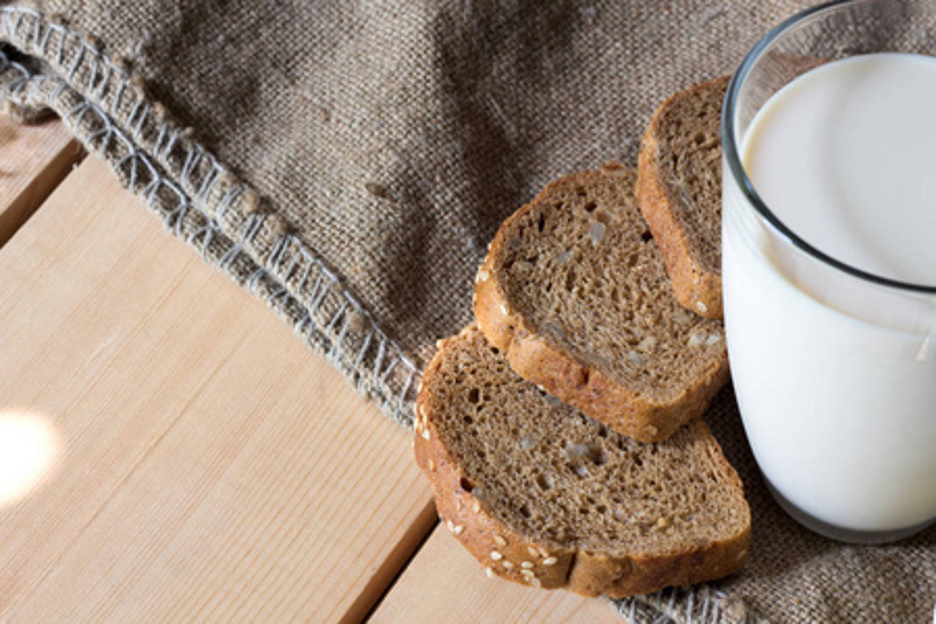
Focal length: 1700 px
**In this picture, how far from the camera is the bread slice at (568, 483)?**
The depth is 0.45 m.

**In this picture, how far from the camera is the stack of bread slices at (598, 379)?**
The depth is 0.44 m.

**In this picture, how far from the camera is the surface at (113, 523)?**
The depth is 0.45 m.

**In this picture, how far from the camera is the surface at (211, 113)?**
The depth is 0.50 m.

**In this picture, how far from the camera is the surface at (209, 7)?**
The depth is 0.52 m.

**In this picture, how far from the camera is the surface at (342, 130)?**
The depth is 0.50 m.

